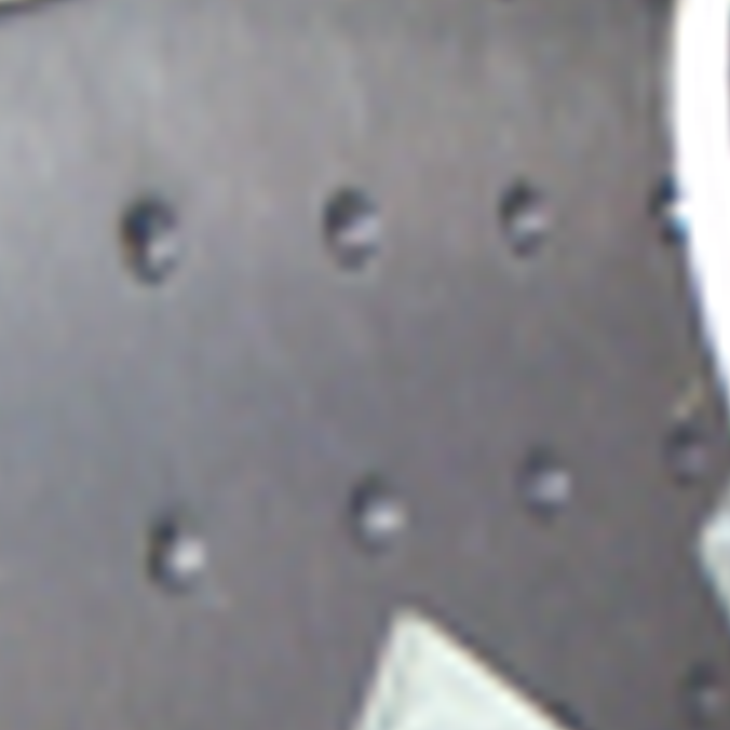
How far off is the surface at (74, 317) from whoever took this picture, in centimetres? 14.5 cm
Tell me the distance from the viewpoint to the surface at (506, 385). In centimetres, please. 17.2 cm
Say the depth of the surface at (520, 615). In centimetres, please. 17.1 cm
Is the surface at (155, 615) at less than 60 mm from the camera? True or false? false
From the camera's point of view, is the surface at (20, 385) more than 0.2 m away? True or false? false
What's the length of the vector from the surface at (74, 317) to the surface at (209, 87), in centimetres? 2.4 cm
